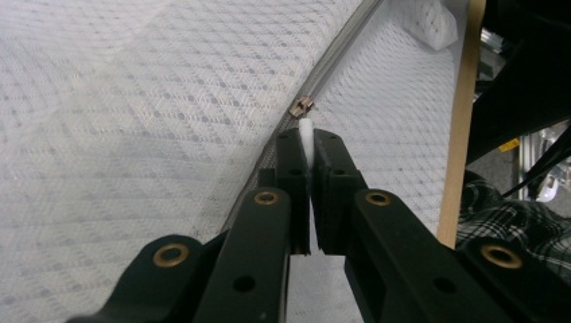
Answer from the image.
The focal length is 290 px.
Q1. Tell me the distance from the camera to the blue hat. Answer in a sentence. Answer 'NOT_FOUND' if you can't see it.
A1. NOT_FOUND

Q2. Give the pixel coordinates of the metal zipper slider. Answer 'NOT_FOUND' if you can't see it.
A2. (300, 106)

